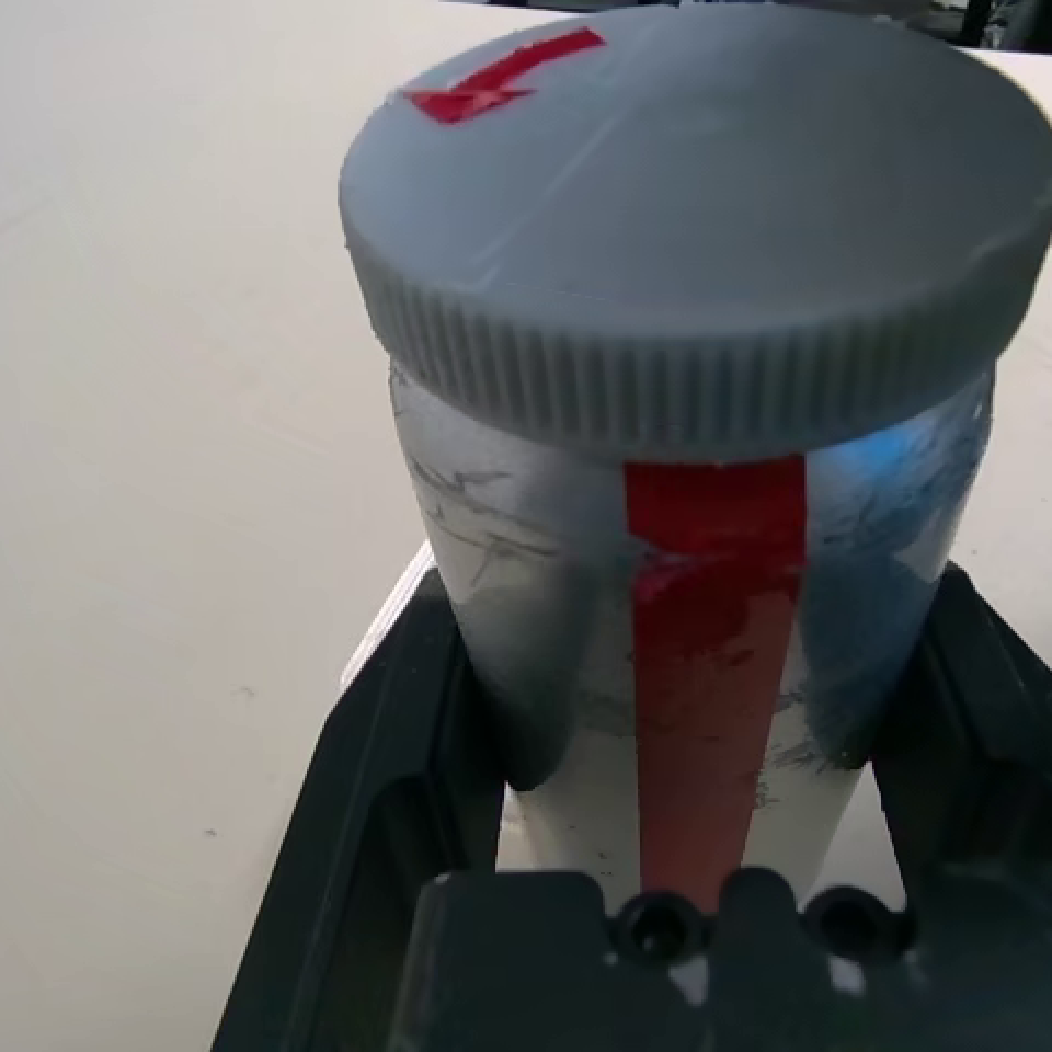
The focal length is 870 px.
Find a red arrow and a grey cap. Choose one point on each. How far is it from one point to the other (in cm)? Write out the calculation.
Red arrow: at (478, 93), depth ≈ 6.9 cm
Grey cap: at (709, 231), depth ≈ 5.7 cm
Difference across the image ≈ 2.3 cm
Depth difference = 6.9 − 5.7 = 1.2 cm
Total distance = √(difference across the image² + depth difference²) = √(2.3² + 1.2²) = 2.6 cm
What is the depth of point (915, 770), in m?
0.093
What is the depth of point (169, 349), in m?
0.352
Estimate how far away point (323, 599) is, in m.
0.269
